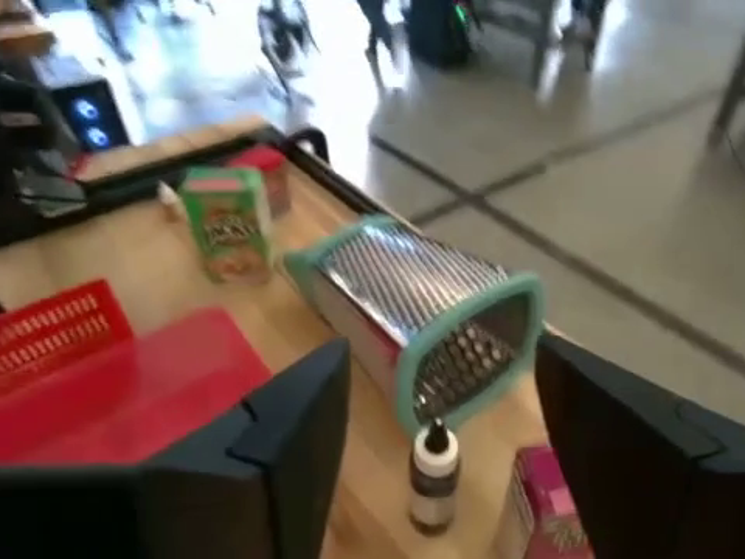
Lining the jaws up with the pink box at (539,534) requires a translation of 61 millimeters to the right and 171 millimeters down.
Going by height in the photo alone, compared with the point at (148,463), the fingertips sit higher.
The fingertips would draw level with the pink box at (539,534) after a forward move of 110 millimeters.
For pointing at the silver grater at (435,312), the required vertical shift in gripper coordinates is down.
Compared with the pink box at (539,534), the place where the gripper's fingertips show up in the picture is higher.
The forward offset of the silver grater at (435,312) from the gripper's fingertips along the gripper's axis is 240 millimeters.
